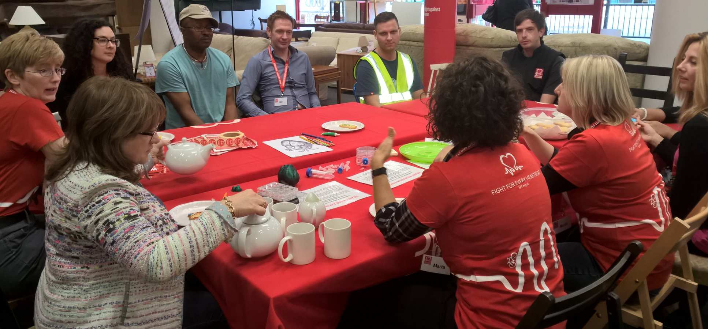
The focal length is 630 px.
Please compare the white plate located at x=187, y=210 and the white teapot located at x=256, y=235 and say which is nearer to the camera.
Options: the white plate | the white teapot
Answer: the white teapot
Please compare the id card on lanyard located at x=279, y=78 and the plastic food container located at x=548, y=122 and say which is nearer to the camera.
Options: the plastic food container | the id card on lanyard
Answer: the plastic food container
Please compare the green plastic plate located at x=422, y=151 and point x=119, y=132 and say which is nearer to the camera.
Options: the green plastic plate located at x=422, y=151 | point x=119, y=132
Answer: point x=119, y=132
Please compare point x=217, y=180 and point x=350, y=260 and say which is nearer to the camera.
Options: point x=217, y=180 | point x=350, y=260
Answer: point x=350, y=260
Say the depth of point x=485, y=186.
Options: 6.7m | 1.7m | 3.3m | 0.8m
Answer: 1.7m
